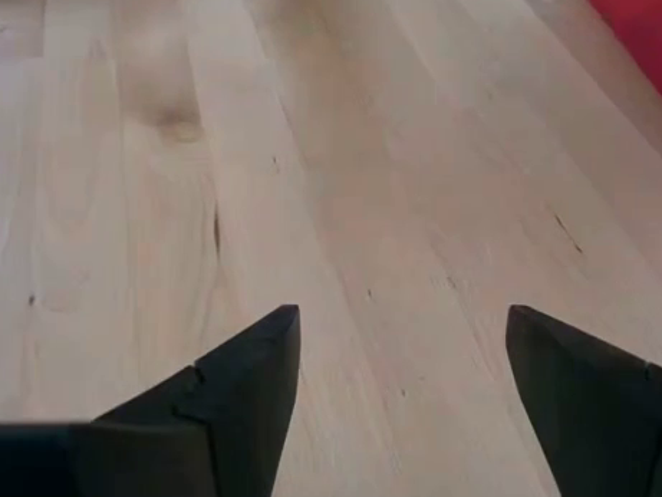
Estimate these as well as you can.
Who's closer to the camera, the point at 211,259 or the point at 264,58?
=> point at 211,259
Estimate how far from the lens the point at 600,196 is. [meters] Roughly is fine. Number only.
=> 0.23
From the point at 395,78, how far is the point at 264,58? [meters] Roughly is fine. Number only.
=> 0.09
